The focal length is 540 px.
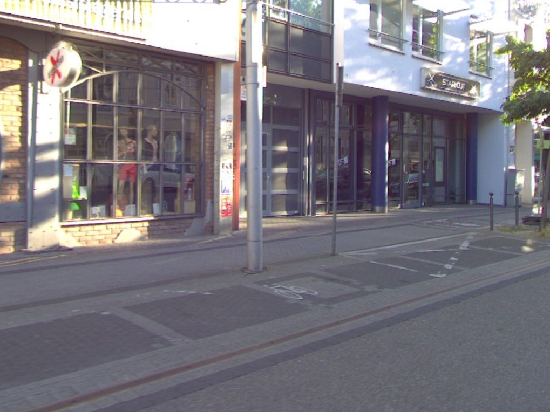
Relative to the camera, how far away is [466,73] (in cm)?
1942

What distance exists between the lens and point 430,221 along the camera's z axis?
15212mm

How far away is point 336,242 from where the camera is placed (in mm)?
9572

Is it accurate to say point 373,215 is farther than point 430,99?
No

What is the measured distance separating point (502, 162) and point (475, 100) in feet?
11.7

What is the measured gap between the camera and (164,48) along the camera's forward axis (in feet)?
32.9

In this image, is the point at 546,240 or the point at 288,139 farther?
the point at 288,139

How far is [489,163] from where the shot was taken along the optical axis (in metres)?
22.8

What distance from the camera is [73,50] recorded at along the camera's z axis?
896 centimetres

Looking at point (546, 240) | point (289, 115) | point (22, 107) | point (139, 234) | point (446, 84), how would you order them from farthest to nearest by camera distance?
point (446, 84) > point (289, 115) > point (546, 240) > point (139, 234) > point (22, 107)

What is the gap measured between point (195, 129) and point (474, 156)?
47.1 ft

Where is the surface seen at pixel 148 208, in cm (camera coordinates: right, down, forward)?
(-257, 5, 1061)

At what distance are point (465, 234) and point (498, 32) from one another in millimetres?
11872

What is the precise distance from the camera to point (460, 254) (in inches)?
401

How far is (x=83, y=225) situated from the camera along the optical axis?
9.40 metres

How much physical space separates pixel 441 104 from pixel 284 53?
968 cm

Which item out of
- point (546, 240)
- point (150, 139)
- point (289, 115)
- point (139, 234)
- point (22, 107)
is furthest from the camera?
point (289, 115)

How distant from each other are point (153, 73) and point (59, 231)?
3509 mm

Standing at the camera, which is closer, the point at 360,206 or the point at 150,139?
the point at 150,139

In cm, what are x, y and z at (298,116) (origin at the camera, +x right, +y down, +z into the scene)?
(63, -246, 1540)

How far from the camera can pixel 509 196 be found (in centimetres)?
2265

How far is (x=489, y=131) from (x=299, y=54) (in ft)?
40.2

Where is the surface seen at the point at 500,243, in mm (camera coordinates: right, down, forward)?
(4522, 702, 11759)
